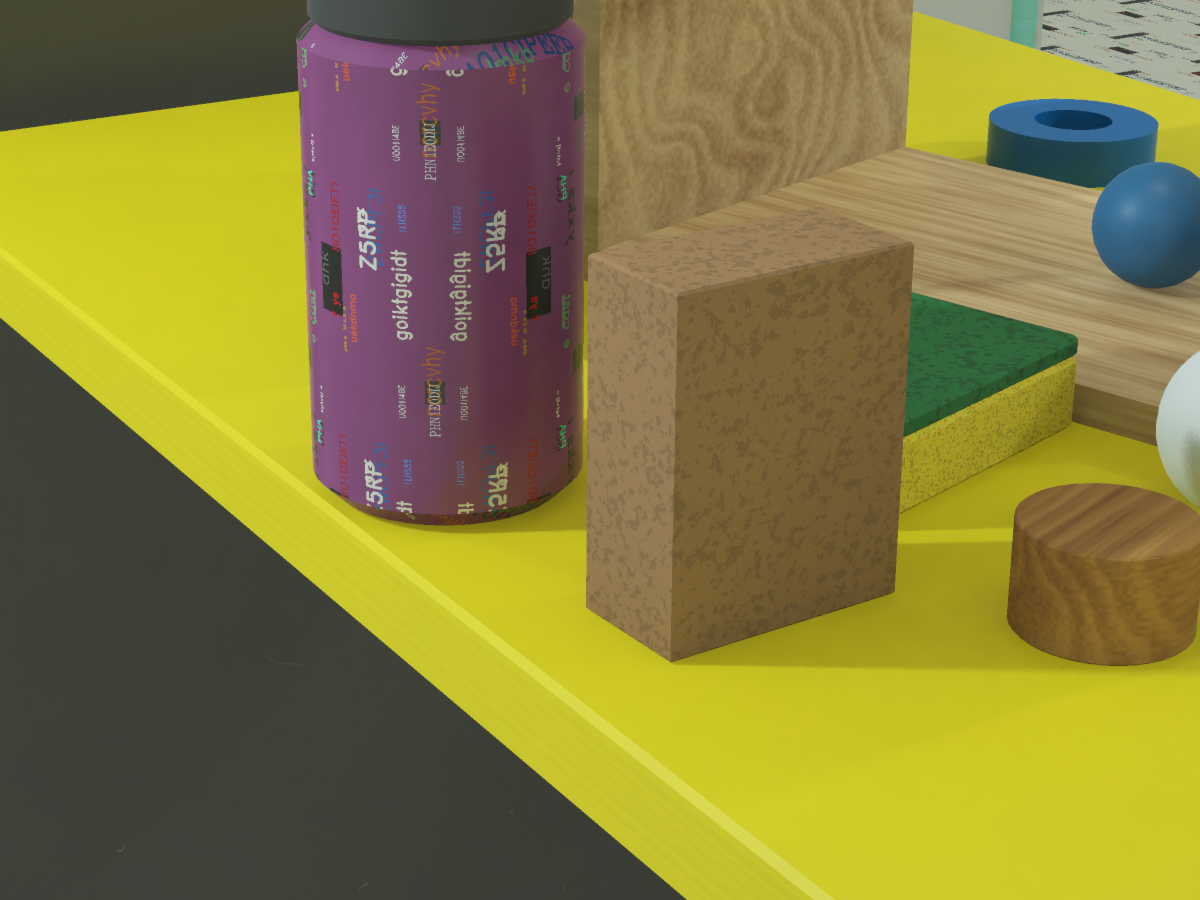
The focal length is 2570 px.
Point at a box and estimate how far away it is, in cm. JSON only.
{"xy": [744, 427], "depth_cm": 63.1}
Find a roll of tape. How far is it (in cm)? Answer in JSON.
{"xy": [1070, 139], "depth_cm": 103.2}
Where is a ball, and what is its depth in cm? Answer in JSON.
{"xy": [1150, 225], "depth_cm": 85.3}
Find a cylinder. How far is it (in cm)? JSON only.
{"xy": [1105, 574], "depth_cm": 63.4}
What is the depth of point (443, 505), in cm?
71.2
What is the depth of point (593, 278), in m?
0.64
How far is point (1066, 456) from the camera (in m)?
0.77
